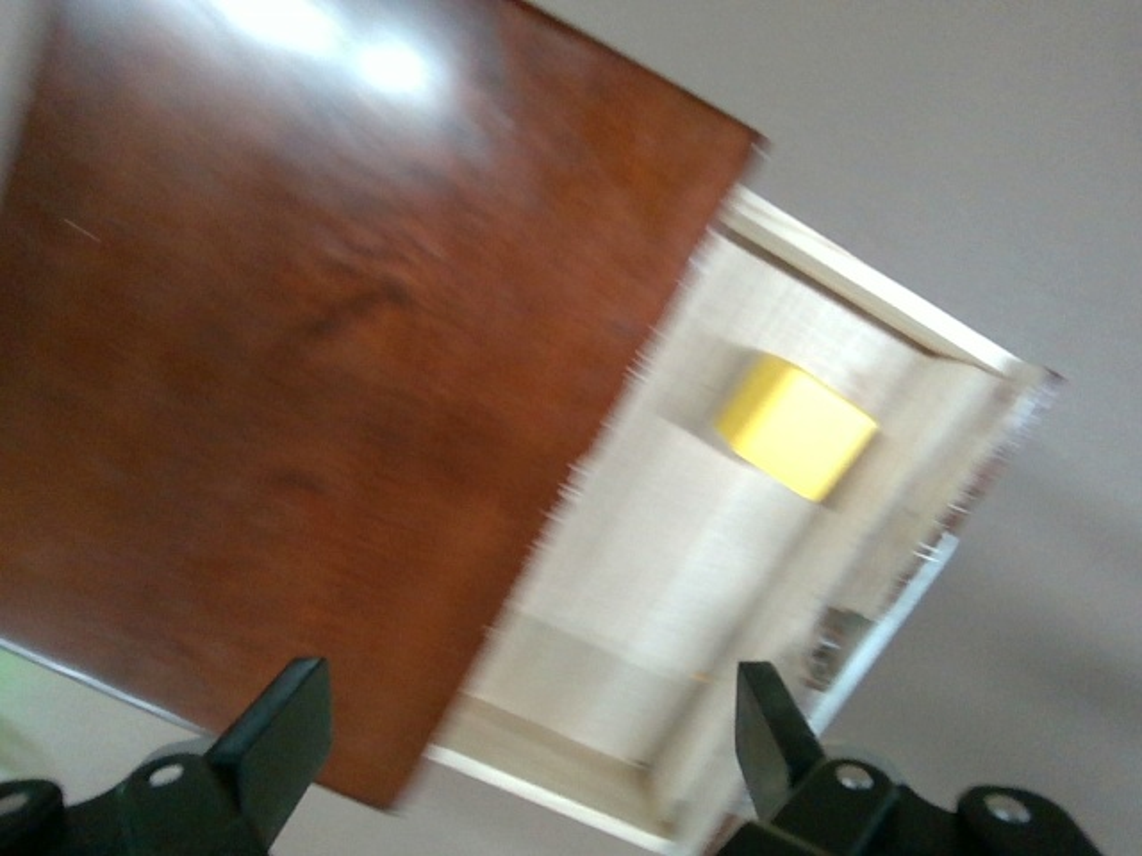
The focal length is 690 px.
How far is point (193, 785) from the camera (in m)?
0.101
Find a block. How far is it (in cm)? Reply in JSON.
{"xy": [798, 427], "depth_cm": 32.1}
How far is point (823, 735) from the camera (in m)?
0.552
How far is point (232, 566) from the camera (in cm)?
30.0
